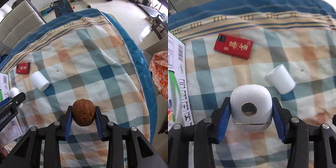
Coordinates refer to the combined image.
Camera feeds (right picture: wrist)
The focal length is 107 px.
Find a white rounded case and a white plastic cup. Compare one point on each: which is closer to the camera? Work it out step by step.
White rounded case: at (251, 106), depth ≈ 10.0 cm
White plastic cup: at (280, 79), depth ≈ 16.7 cm
Comparison: 10.0 < 16.7
Closer to the camera: white rounded case
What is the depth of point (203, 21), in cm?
18.6
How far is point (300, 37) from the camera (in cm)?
19.1
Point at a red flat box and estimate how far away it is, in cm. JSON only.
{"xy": [233, 47], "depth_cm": 18.7}
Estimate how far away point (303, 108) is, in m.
0.183
